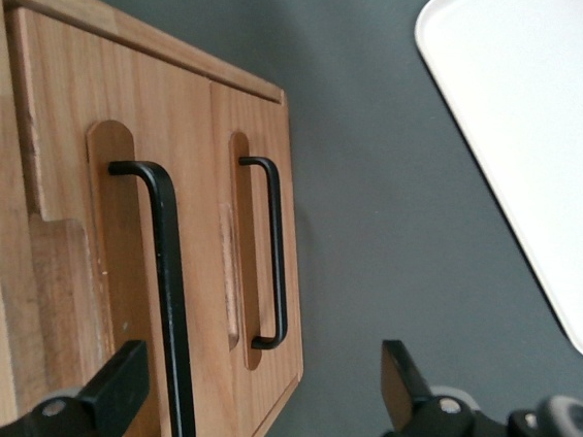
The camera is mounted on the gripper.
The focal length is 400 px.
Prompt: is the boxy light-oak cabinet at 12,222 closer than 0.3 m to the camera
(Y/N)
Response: Y

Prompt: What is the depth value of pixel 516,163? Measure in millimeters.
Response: 380

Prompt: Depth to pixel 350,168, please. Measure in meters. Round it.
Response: 0.44

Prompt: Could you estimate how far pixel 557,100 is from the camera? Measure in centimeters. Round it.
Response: 36

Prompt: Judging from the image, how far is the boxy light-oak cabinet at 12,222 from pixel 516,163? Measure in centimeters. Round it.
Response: 40

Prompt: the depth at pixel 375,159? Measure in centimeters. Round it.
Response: 43

